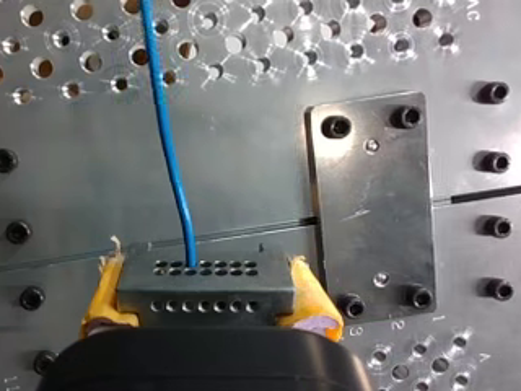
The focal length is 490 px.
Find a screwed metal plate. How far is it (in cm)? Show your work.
Position in the image: (372, 163)
Edges: (364, 100), (386, 319)
Size in pixels = √((386 − 364)² + (319 − 100)²) = 220 px
Actual size ≈ 9.8 cm
Distance = focal length × actual size ÷ size in pixels = 490 × 9.8 ÷ 220 = 21.8 cm
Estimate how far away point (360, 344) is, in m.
0.230
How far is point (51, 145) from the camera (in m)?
0.205
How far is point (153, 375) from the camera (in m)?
0.074
